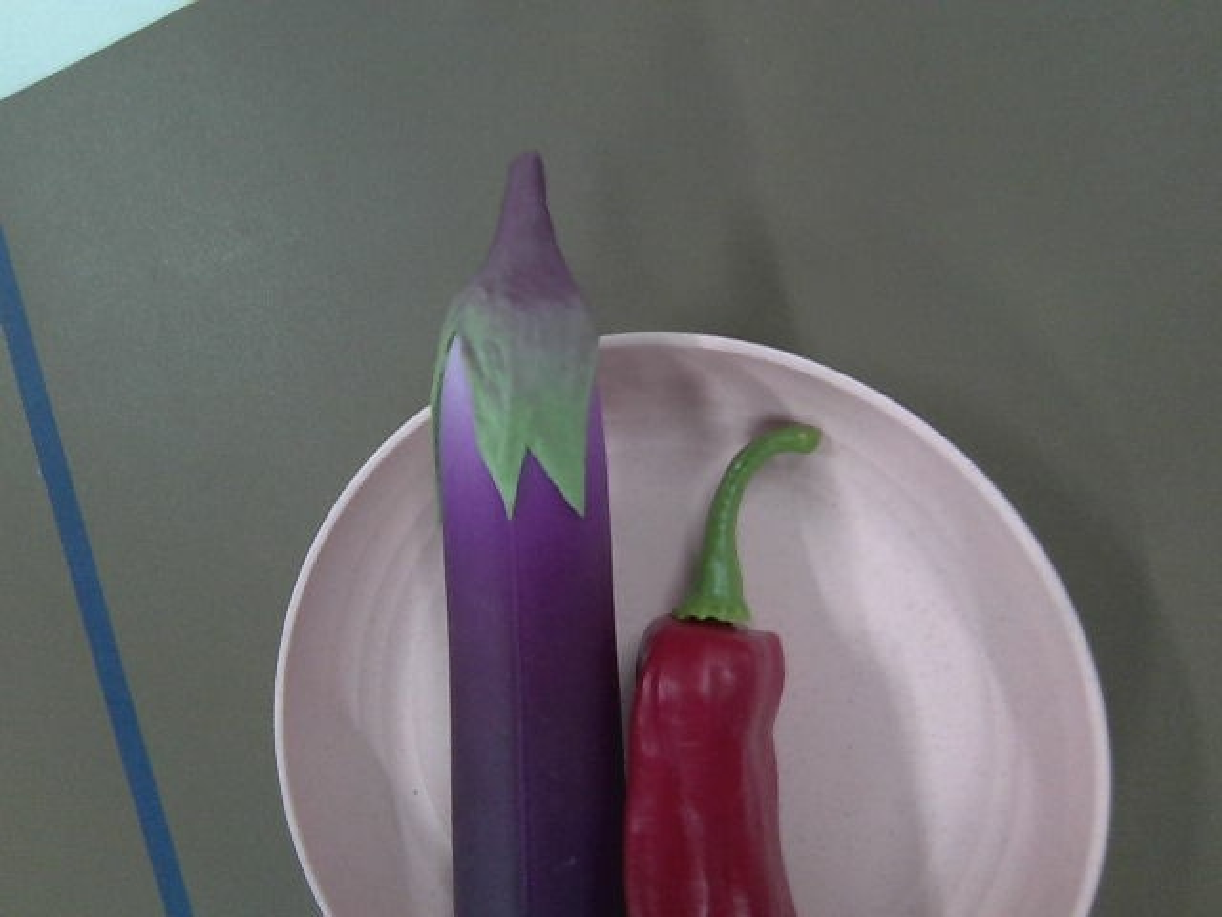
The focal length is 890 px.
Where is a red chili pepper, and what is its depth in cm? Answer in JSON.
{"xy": [707, 784], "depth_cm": 20.0}
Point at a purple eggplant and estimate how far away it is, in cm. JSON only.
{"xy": [514, 669], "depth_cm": 19.2}
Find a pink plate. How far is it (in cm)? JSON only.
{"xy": [919, 669], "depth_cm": 22.5}
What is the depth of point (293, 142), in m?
0.268
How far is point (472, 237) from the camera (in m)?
0.257
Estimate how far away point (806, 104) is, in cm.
23.7
